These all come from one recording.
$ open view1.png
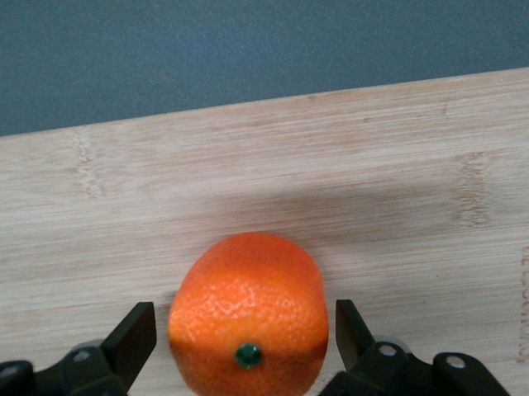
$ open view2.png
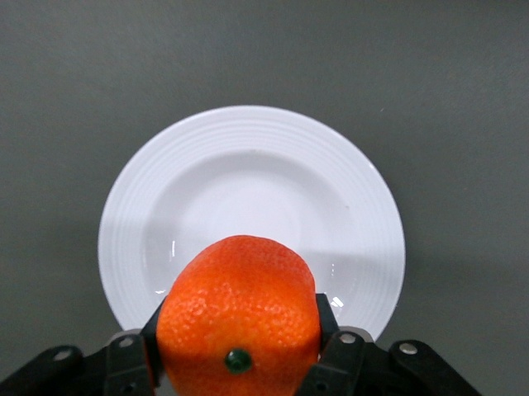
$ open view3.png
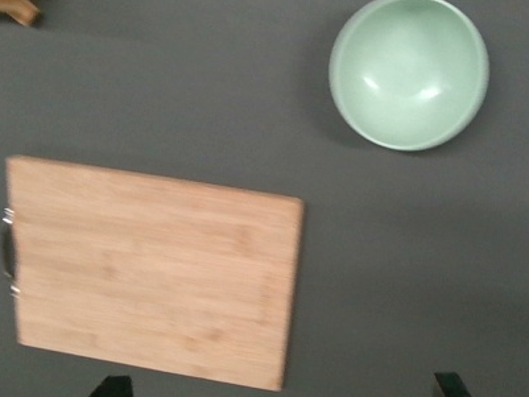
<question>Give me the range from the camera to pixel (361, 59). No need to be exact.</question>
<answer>49 centimeters.</answer>
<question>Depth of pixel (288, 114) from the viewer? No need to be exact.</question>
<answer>53 centimeters.</answer>
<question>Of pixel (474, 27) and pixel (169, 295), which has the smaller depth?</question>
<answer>Pixel (474, 27).</answer>
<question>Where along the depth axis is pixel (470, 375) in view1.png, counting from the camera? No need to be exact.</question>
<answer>9 centimeters.</answer>
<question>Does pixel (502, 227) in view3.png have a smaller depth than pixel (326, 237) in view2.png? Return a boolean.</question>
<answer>False</answer>
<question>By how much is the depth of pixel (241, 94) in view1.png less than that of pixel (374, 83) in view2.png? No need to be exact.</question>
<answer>8 centimeters.</answer>
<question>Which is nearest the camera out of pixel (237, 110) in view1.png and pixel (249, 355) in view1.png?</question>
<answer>Pixel (249, 355) in view1.png.</answer>
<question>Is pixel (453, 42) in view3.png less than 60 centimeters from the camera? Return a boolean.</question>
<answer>True</answer>
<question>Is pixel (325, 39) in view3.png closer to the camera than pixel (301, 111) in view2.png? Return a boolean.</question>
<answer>False</answer>
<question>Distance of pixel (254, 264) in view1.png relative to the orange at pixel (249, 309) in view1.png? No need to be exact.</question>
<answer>2 centimeters.</answer>
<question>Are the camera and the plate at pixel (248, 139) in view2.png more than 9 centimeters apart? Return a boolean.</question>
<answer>True</answer>
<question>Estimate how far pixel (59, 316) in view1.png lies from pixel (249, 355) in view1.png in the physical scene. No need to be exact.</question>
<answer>12 centimeters.</answer>
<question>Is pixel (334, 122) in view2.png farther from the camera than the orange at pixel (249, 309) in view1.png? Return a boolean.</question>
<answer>True</answer>
